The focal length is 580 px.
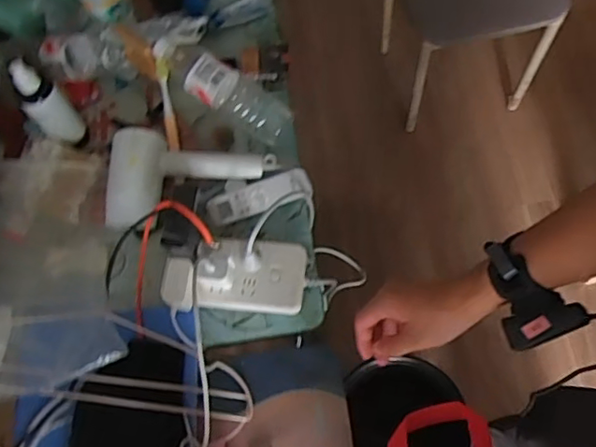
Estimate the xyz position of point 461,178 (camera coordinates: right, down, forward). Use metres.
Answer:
(0.476, -0.132, 1.678)

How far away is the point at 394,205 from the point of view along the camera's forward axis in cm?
169.0

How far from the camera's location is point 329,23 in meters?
2.010

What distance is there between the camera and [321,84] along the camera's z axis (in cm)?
186.9

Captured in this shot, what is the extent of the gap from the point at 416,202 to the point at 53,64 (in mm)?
1096

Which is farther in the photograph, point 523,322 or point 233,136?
point 233,136

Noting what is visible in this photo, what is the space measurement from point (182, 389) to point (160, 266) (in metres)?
0.178

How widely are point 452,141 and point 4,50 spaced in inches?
48.05

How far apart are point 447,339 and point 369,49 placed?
57.10 inches

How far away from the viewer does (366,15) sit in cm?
200.0

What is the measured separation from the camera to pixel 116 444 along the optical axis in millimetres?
720

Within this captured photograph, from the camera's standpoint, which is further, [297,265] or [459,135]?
[459,135]

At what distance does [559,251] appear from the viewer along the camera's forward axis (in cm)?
49.4

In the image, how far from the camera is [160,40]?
0.851 meters

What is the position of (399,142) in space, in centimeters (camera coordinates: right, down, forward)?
(30.4, -24.4, 173.6)

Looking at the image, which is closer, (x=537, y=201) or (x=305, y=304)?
(x=305, y=304)

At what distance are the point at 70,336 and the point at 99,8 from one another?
0.516 metres

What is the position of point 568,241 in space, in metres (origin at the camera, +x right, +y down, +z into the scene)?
(0.228, 0.015, 0.488)

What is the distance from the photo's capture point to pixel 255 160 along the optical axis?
32.65 inches

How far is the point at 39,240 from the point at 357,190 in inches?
42.48

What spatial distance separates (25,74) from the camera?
75.5 centimetres

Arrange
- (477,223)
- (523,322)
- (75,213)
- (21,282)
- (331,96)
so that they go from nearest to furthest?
(523,322) → (21,282) → (75,213) → (477,223) → (331,96)

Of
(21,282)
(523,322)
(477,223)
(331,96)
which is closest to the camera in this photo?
(523,322)
